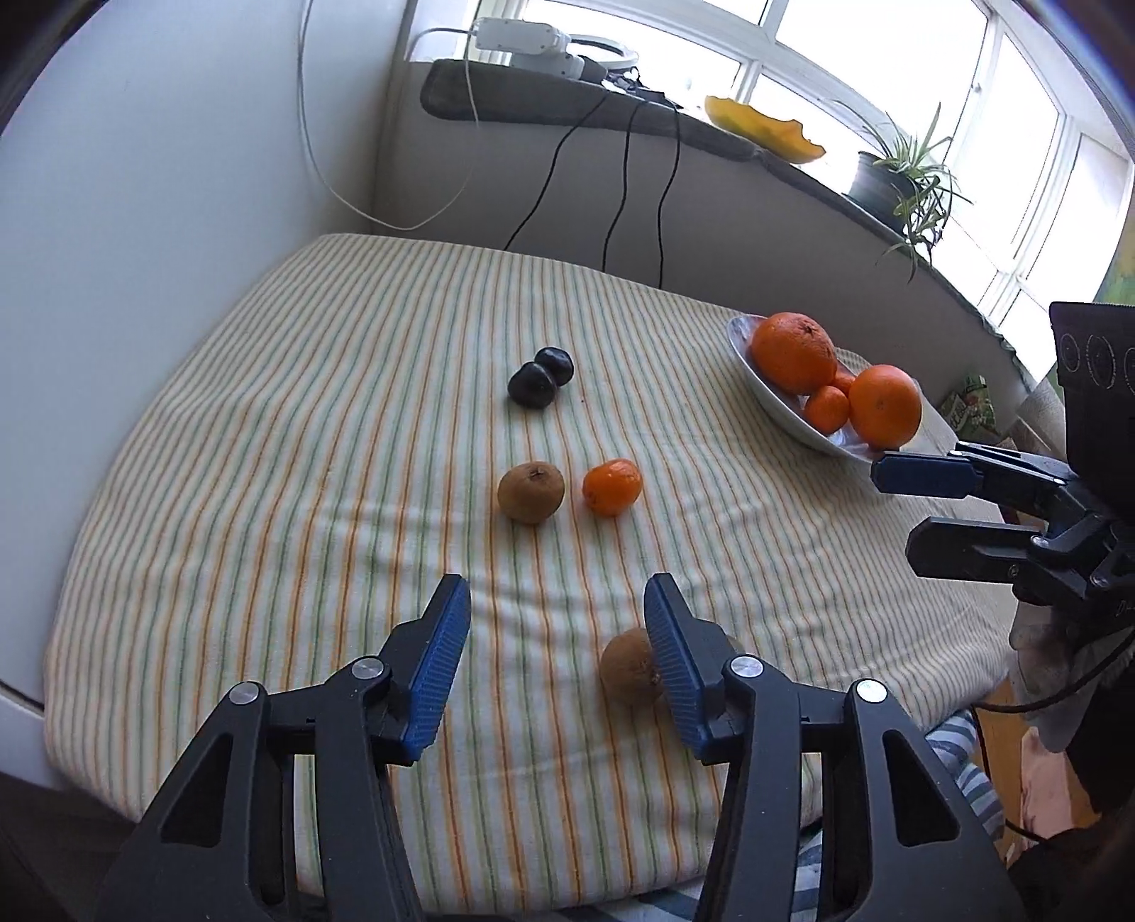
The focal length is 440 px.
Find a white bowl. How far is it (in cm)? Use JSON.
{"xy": [774, 405], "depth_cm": 26.8}
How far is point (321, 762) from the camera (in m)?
0.049
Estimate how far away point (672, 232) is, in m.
0.510
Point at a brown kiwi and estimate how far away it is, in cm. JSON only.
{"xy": [530, 491], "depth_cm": 17.3}
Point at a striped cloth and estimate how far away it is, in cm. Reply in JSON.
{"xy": [289, 501], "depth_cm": 15.9}
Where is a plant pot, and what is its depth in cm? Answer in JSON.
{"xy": [877, 190], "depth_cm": 46.4}
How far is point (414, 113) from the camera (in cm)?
37.7
